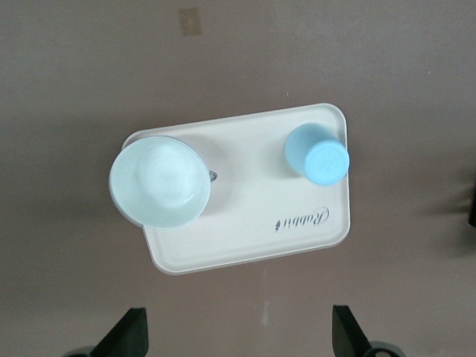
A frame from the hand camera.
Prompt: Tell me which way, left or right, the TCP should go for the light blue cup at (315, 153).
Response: Right

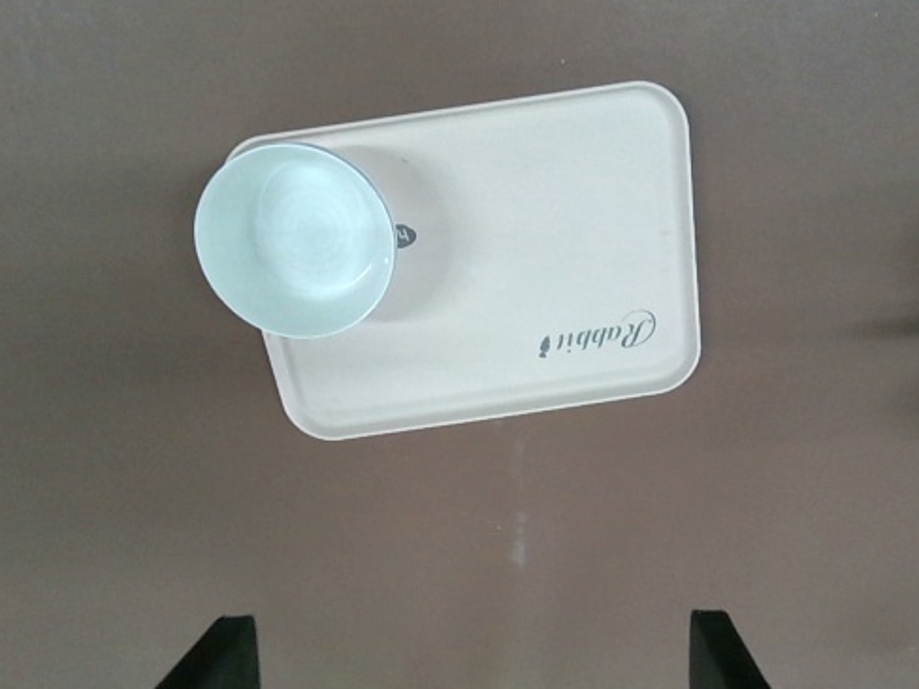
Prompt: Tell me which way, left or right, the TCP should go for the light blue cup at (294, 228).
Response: Left

